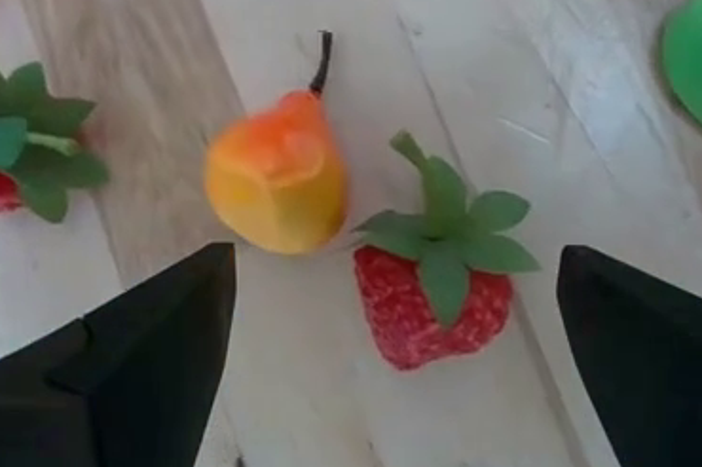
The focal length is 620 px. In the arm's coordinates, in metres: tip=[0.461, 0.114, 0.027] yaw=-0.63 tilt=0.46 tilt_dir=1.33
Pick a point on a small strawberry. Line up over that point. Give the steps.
Small strawberry: at (439, 259)
Spot straight below the gripper: (403, 264)
Error right in the image ≈ 0.006 m
Error up in the image ≈ 0.002 m
Image right, in the arm's axes = (cos(yaw), sin(yaw)) = (cos(-0.63), sin(-0.63)) = (0.808, -0.589)
Image up, in the arm's axes = (-sin(yaw), cos(yaw)) = (0.589, 0.808)
Move = error right × image right + error up × image up = 0.006 × (0.808, -0.589) + 0.002 × (0.589, 0.808) = (0.006, -0.002) m
Goal = tip + move = (0.461, 0.114) + (0.006, -0.002) = (0.467, 0.112) m
Distance to move = √(0.006² + (-0.002)²) = 0.006 m
Already lined up (within 0.02 m)? 0.006 < 0.02, so yes
